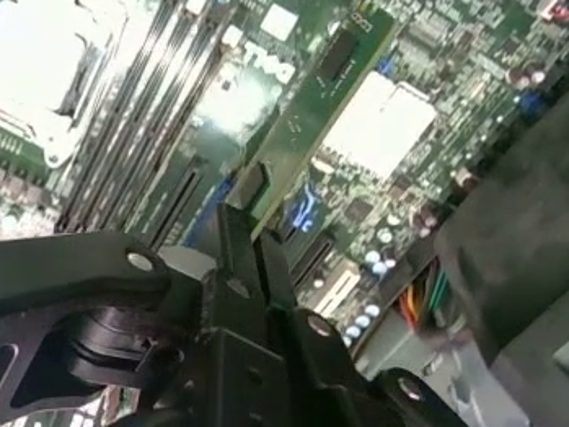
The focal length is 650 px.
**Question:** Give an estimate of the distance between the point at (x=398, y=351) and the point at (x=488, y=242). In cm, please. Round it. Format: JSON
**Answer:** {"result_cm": 10}

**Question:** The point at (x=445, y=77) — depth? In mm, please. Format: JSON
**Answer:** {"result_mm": 323}

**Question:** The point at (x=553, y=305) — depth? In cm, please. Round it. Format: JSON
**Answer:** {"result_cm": 24}

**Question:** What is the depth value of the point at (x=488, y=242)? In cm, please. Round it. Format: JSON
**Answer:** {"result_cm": 29}

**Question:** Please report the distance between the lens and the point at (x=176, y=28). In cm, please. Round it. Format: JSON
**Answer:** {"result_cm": 30}

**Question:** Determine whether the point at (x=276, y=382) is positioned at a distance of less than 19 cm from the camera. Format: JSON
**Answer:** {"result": true}

